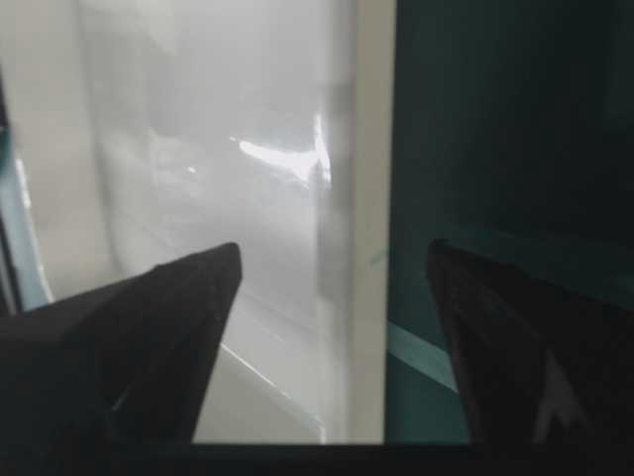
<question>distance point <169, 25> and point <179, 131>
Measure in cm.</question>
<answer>About 4 centimeters apart.</answer>
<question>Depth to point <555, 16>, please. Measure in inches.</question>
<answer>5 inches, roughly.</answer>
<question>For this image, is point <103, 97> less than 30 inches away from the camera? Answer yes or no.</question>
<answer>Yes.</answer>
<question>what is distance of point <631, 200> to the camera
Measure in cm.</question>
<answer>It's roughly 13 centimeters from the lens.</answer>
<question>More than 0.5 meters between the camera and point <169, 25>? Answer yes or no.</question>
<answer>No.</answer>
